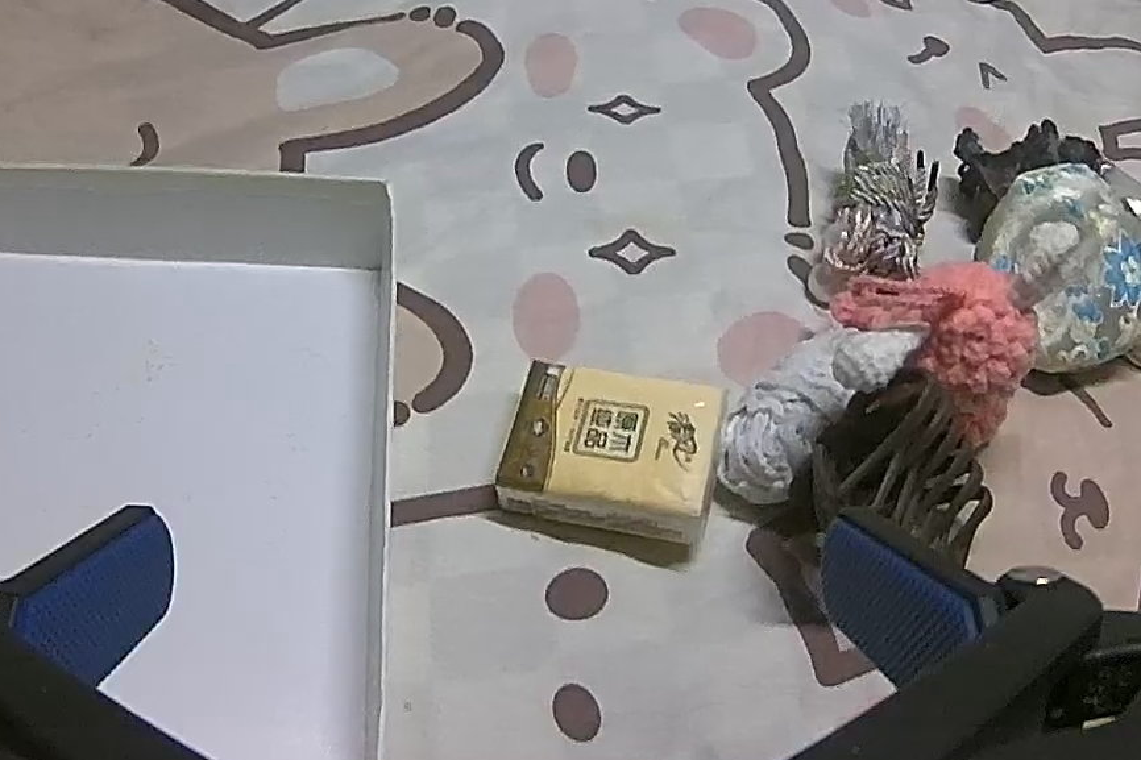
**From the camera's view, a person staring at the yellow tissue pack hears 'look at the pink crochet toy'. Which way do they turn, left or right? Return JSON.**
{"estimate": "right"}

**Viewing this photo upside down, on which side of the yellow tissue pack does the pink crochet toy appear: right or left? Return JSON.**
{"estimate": "left"}

